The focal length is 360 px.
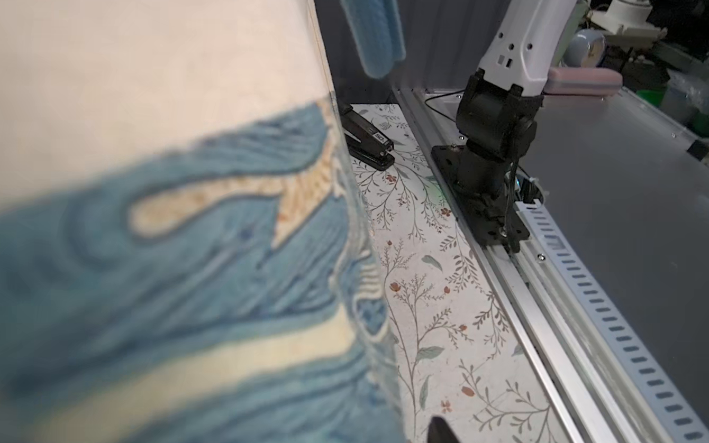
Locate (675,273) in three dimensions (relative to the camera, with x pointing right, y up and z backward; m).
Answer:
(0.398, -0.061, -0.438)

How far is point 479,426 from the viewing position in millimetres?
292

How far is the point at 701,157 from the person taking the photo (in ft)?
2.104

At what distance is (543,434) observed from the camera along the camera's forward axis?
0.294m

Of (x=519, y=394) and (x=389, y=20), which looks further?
(x=519, y=394)

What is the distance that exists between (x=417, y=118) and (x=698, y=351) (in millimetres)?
486

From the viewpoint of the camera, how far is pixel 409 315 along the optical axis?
36.3 cm

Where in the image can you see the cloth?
(123, 274)

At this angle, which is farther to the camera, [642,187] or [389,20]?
[642,187]

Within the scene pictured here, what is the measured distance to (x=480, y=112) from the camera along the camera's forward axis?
1.381ft

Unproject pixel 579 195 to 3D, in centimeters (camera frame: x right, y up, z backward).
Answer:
(33.7, 3.5, -53.4)

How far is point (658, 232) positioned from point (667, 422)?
0.903ft

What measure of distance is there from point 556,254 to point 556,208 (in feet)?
0.308

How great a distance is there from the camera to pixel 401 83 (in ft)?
2.407

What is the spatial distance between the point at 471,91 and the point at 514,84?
48 mm

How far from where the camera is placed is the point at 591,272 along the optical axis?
1.403 feet

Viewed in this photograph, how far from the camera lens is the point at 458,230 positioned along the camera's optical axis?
45.9cm

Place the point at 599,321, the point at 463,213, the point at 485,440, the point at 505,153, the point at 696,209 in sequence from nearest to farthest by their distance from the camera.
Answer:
the point at 485,440 → the point at 599,321 → the point at 505,153 → the point at 463,213 → the point at 696,209
